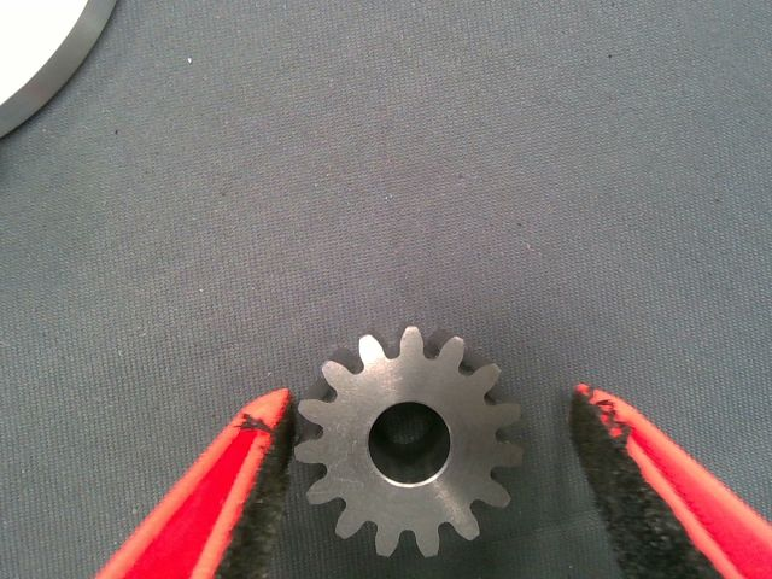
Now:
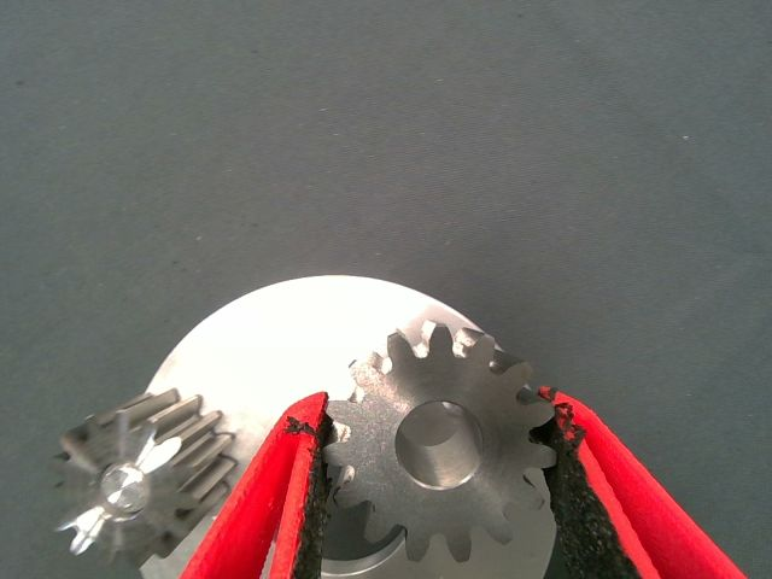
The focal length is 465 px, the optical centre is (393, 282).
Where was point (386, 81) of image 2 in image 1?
out of view
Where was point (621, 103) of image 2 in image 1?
out of view
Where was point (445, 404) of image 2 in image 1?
moved
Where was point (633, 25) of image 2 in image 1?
out of view
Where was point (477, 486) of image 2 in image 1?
moved
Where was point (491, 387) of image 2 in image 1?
moved
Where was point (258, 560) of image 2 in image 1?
on the gripper
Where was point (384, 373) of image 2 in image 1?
moved
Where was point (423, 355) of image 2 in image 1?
moved
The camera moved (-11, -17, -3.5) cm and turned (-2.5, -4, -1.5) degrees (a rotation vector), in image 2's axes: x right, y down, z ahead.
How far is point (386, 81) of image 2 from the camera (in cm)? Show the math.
Same point in image 1: out of view, so can't triangulate
Depth by eye ~ 14.9 cm
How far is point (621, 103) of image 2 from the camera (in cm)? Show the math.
Same point in image 1: out of view, so can't triangulate
Depth by eye ~ 14.6 cm
